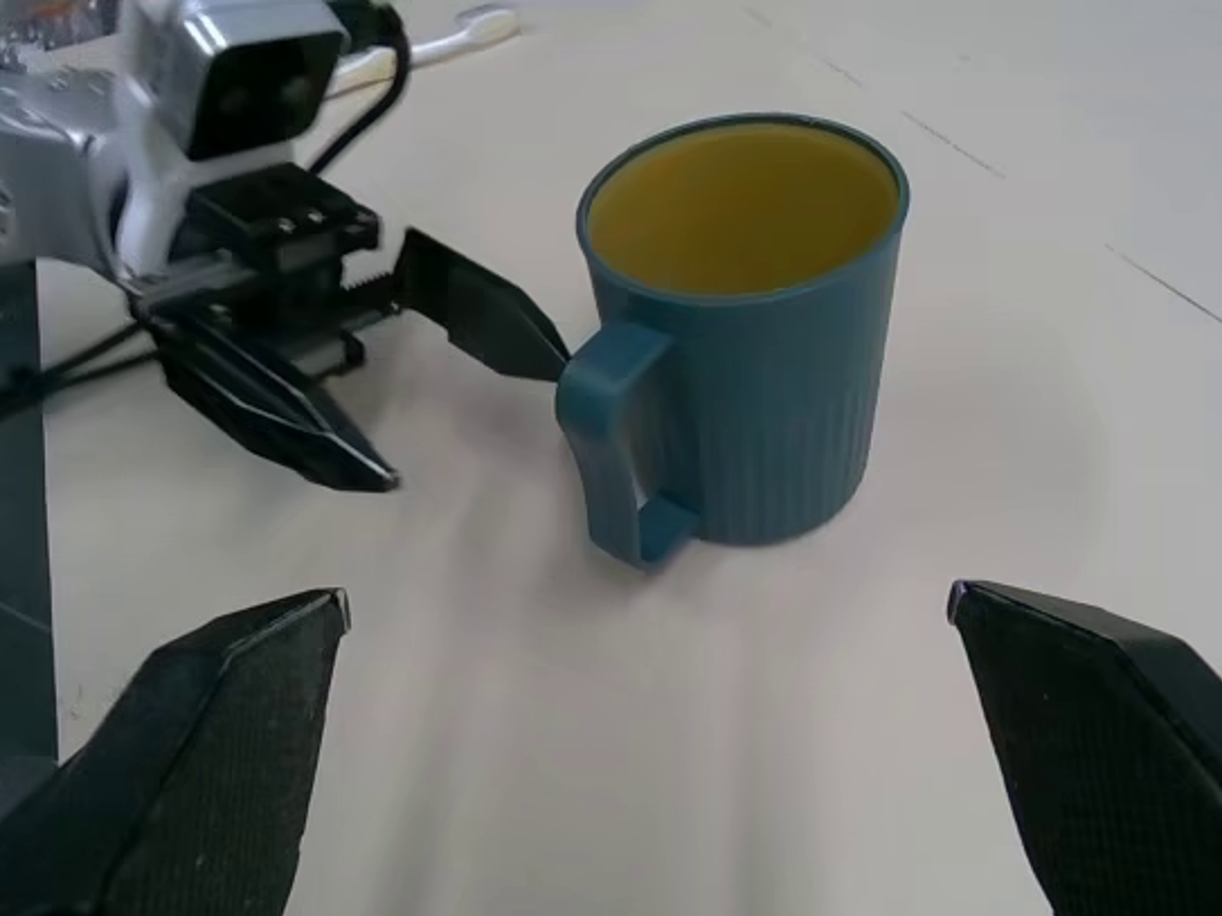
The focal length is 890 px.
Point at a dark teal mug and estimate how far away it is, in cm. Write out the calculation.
Pixel: (714, 437)
Endpoints: (704, 537), (754, 115)
Size in the image = √((754 - 704)² + (537 - 115)²) = 425 px
True size ≈ 11.3 cm
Depth = focal length · true size / size in the image = 890 · 11.3 / 425 = 23.7 cm
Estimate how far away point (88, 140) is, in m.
0.255
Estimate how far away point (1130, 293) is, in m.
0.315
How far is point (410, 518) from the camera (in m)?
0.296
